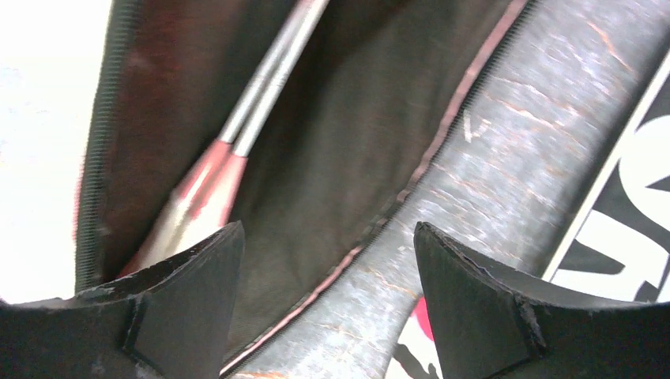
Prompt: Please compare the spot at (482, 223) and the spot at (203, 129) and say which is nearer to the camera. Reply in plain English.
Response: The closer one is the spot at (203, 129).

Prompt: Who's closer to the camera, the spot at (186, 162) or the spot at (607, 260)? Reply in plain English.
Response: The spot at (186, 162), by the look of it.

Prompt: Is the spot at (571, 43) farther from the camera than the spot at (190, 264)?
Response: Yes.

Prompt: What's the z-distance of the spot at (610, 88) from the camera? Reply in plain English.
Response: About 30.3 cm.

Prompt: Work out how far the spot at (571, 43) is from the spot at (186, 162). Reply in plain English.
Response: I'd say 33.0 cm.

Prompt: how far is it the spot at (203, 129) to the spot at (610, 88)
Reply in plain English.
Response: About 34.5 cm, straight-line.

